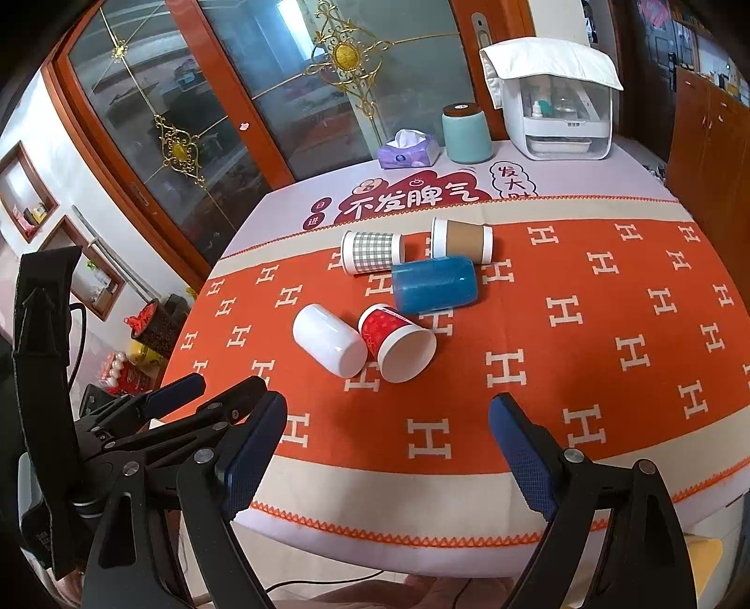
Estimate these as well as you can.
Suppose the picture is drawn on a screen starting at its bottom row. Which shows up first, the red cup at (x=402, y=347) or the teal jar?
the red cup
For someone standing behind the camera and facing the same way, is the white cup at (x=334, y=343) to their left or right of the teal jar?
left
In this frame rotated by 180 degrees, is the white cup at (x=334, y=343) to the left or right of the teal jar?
right
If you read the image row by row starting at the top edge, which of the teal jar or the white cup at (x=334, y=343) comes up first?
the teal jar
